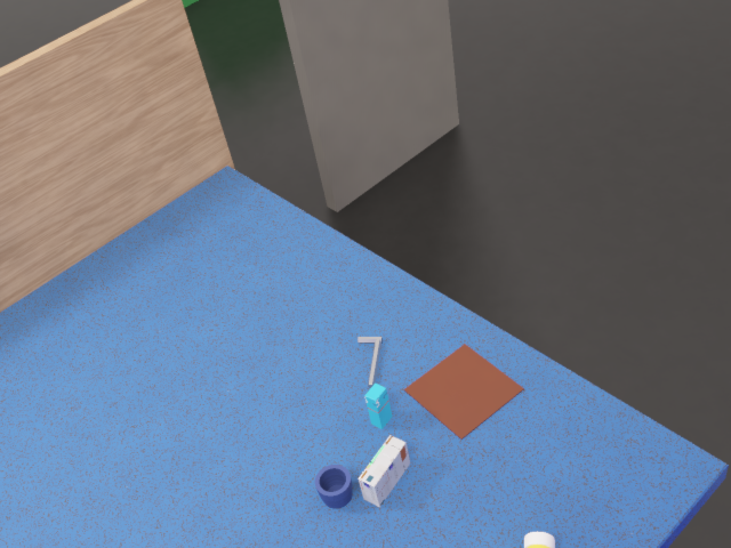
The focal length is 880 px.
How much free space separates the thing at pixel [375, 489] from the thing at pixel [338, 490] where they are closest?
1.1 cm
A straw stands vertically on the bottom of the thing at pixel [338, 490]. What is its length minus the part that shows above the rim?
2.9 cm
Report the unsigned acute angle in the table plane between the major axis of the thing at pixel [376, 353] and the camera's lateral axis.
82°
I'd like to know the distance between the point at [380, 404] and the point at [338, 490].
11.4 cm
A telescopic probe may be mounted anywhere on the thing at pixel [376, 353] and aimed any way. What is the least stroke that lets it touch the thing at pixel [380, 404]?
3.7 cm
